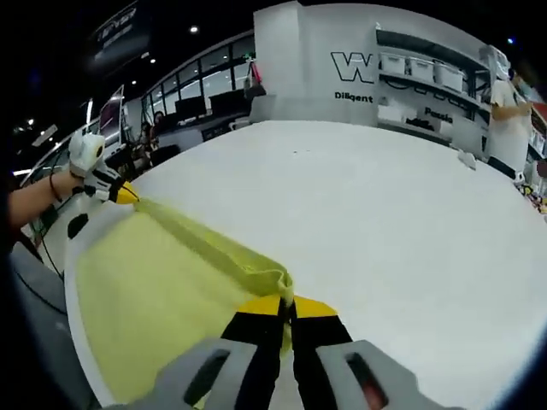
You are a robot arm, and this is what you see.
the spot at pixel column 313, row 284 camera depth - 0.149 meters.
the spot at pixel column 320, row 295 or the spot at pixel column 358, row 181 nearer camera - The spot at pixel column 320, row 295.
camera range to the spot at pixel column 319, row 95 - 2.093 meters.
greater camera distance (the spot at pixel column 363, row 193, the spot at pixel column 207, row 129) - The spot at pixel column 207, row 129.
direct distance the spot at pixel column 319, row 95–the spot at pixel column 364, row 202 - 2.501 meters.
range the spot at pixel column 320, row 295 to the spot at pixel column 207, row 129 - 2.192 meters.
